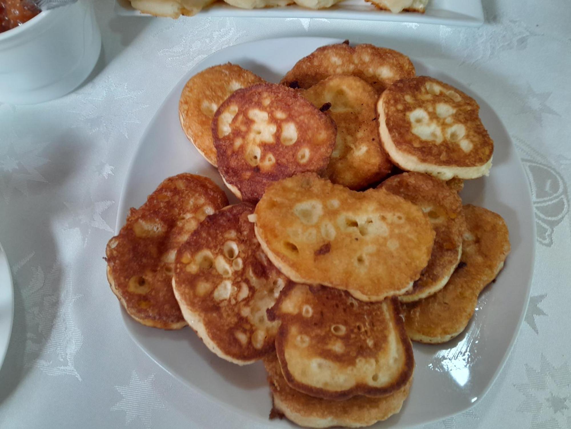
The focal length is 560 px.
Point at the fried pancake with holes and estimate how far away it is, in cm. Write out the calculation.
Location: (343, 236)
Edge pixels: (255, 212), (428, 257)
Span in the image = √((428 − 255)² + (257 − 212)²) = 179 px
True span ≈ 10.7 cm
Depth = focal length × true span / span in the image = 560 × 10.7 / 179 = 33.5 cm
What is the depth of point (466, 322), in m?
0.354
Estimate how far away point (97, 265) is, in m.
0.404
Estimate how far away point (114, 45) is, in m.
0.492
